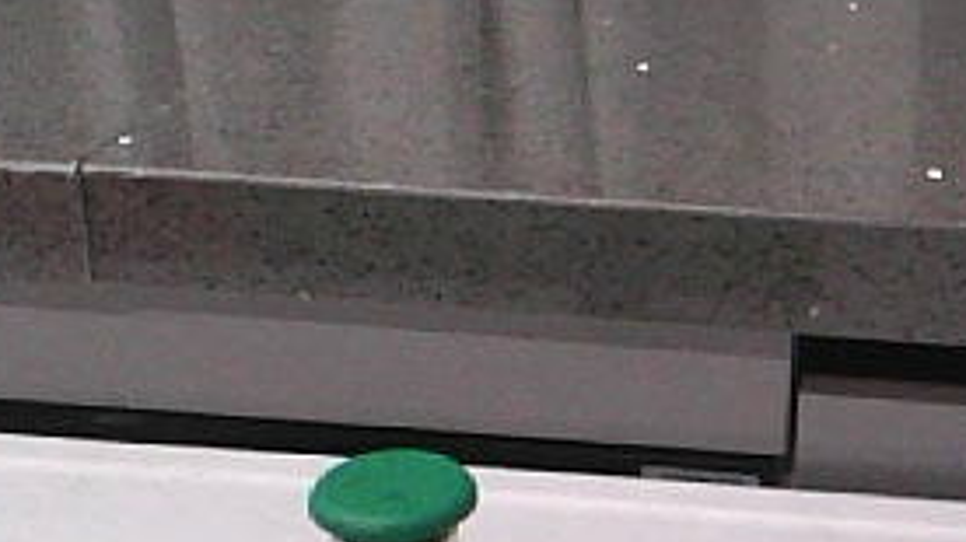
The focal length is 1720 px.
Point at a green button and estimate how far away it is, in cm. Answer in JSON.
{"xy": [397, 498], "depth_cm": 39.6}
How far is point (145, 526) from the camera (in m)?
0.53
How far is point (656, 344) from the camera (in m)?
0.55
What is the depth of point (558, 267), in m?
0.53
